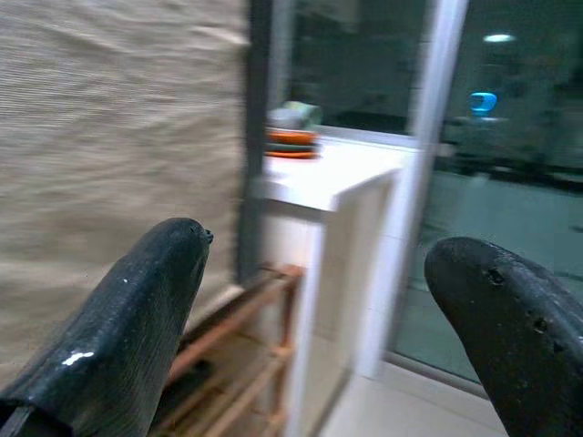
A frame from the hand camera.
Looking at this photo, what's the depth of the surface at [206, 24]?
The surface at [206, 24] appears at a camera distance of 14.3 inches.
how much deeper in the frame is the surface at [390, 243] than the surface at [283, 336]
The depth offset of the surface at [390, 243] relative to the surface at [283, 336] is 11.5 inches.
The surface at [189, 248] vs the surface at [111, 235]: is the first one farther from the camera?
No
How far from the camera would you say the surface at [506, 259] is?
The surface at [506, 259] lies at roughly 2.9 inches from the camera.
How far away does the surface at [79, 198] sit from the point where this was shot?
The surface at [79, 198] lies at roughly 11.2 inches from the camera.
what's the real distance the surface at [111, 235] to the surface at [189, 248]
The straight-line distance between the surface at [111, 235] and the surface at [189, 248] is 10.4 inches.
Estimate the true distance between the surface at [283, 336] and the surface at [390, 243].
A string stretched from the surface at [283, 336] to the surface at [390, 243] would measure 17.3 inches.
